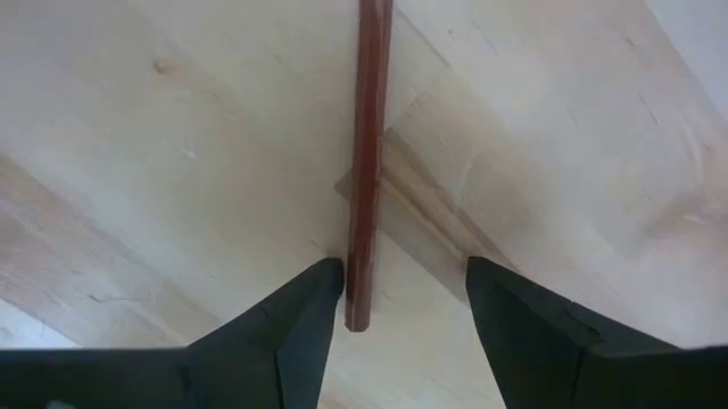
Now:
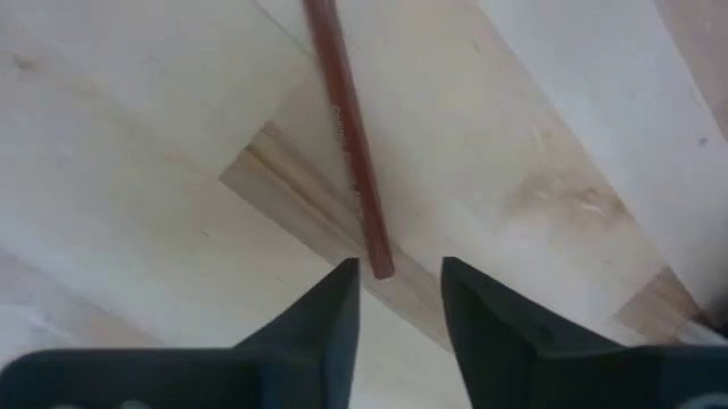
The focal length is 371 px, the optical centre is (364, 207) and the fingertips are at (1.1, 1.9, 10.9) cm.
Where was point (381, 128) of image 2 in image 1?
[509, 135]
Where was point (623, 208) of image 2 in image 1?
out of view
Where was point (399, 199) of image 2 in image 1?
[524, 214]
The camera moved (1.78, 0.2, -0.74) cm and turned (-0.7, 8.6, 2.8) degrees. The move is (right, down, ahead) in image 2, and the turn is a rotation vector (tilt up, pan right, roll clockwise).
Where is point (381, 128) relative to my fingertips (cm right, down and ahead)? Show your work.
Match in image 1: (509, 135)
Lens distortion: small
With the camera's turn undone = (509, 135) rotated by (0.7, -8.6, -2.8) degrees = (445, 128)
Shift in x = 445 − 381 = 64 px
Pixels from centre = 445 − 364 = 81 px
Depth = (focal length × move right − pixels from centre × move ahead) / shift = (371 × 1.78 − 81 × (-0.74)) / 64 = (660.38 − (-59.94)) / 64 = 720.32 / 64 = 11.3 cm
Right of the camera = (x − centre x) × depth / focal length = (381 − 364) × 11.3 / 371 = 0.5 cm
Down from the camera = (y − centre y) × depth / focal length = (128 − 207) × 11.3 / 371 = -2.4 cm
From the fingertips = (right, down, depth) − fingertips = (0.5, -2.4, 11.3) − (1.1, 1.9, 10.9) = (-0.6, -4.3, 0.4) cm
Between the fingers? no
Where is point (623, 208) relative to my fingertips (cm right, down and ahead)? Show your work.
Match in image 1: out of view, so can't triangulate
Depth ≈ 13.8 cm
Right of the camera ≈ 9.8 cm
Down from the camera ≈ 0.1 cm
From the fingertips = (right, down, depth) − fingertips = (9.8, 0.1, 13.8) − (1.1, 1.9, 10.9) = (8.7, -1.8, 2.9) cm
Between the fingers? no
